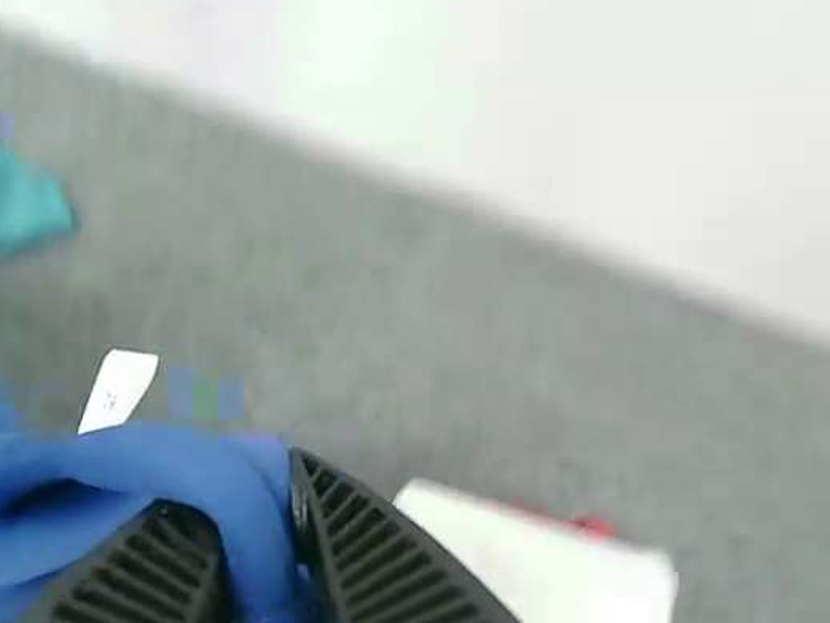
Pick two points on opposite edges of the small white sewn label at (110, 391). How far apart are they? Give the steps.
Physical size: about 2.5 cm
Edge pixels: (94, 385), (139, 402)
Size in the image = sqrt((139 - 94)^2 + (402 - 385)^2) = 48 px
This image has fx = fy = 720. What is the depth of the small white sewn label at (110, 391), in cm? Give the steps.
Depth = focal length * physical size / size in the image = 720 * 2.5 / 48 = 37.5 cm
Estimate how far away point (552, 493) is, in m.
0.419
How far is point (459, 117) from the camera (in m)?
0.463
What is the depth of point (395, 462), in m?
0.401
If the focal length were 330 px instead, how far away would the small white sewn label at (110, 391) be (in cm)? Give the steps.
Depth = focal length * physical size / size in the image = 330 * 2.5 / 48 = 17.2 cm
